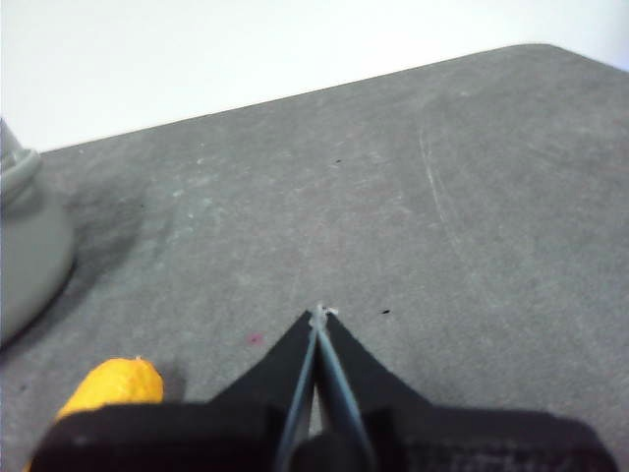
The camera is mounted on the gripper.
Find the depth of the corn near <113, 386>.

About 23 cm.

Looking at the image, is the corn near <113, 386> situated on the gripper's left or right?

Left.

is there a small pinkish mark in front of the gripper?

yes, there is

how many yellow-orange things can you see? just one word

one

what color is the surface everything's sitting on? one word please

gray

